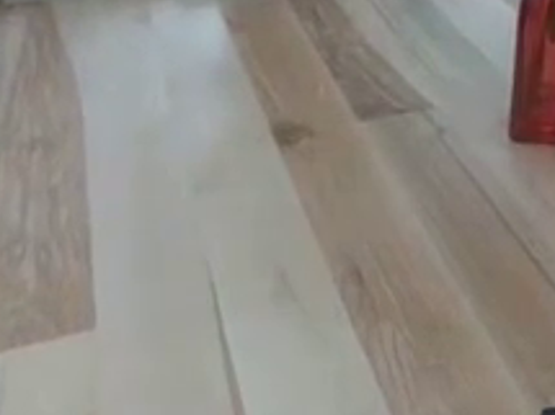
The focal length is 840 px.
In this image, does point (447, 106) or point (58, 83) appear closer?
point (447, 106)

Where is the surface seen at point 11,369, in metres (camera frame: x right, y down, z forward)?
(-0.089, 0.057, 0.318)

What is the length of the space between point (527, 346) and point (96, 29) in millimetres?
388

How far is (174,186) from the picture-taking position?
40.7 cm

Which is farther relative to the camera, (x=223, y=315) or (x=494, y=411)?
(x=223, y=315)

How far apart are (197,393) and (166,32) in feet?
1.058

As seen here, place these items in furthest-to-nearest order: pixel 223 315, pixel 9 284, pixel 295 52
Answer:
pixel 295 52
pixel 9 284
pixel 223 315

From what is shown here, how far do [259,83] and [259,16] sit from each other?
96 millimetres

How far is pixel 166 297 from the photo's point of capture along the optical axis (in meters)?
0.338

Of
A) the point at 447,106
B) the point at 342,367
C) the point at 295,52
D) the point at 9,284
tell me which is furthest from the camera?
the point at 295,52

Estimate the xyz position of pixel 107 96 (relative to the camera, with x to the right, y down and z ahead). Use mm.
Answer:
(-86, -58, 498)

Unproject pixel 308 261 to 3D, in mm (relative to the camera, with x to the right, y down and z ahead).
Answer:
(13, 22, 343)

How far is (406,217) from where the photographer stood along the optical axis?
35.9 cm

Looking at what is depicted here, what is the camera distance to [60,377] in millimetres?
310

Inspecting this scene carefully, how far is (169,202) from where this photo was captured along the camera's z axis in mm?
396

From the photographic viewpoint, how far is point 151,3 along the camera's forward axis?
1.999ft

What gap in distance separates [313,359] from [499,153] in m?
0.155

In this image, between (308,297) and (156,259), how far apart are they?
0.070 m

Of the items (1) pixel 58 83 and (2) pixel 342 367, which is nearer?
(2) pixel 342 367

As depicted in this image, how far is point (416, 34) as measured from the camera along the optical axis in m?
0.518

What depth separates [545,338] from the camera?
28.2 cm

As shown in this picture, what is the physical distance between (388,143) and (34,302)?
0.564ft

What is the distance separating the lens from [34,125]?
47.8cm
